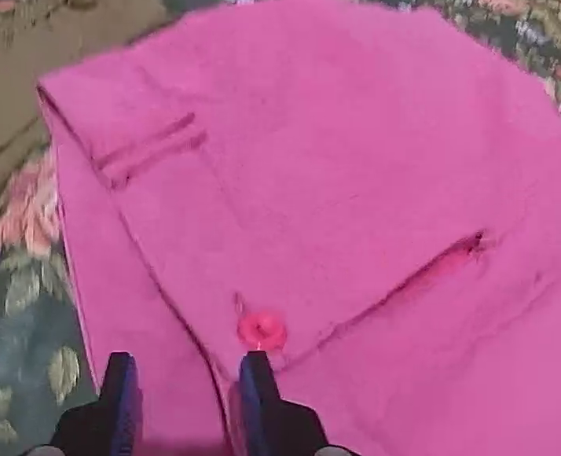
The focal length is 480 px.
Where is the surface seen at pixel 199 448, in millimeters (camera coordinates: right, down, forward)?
(-22, 66, 134)

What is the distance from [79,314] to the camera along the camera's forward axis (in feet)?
0.499

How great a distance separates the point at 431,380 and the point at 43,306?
146 mm

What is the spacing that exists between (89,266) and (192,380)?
57 millimetres

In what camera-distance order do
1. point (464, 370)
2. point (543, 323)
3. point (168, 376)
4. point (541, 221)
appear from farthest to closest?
point (541, 221) > point (543, 323) > point (464, 370) > point (168, 376)

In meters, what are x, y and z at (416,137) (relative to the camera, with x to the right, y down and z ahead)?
(0.072, -0.047, 0.243)

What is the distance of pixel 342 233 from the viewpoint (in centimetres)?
19.4

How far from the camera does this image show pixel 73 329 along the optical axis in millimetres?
162

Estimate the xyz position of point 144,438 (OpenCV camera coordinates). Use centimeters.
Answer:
(-3.9, 6.3, 13.1)

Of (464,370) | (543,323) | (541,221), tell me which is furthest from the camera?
(541,221)

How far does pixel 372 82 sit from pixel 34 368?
21.7 centimetres

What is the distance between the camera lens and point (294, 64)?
9.56 inches

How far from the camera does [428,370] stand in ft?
0.550

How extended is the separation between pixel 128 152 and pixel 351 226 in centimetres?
9.7

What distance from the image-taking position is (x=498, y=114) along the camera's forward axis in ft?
0.922

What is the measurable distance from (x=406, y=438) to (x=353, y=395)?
2.4 cm

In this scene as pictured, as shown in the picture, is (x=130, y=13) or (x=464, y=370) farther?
(x=130, y=13)

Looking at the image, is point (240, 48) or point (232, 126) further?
point (240, 48)

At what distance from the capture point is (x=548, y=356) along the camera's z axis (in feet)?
0.595

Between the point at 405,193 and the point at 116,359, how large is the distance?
150 mm

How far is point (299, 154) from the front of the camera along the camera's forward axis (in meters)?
0.215

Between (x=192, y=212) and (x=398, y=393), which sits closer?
(x=398, y=393)

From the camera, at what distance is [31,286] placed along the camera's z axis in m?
0.163
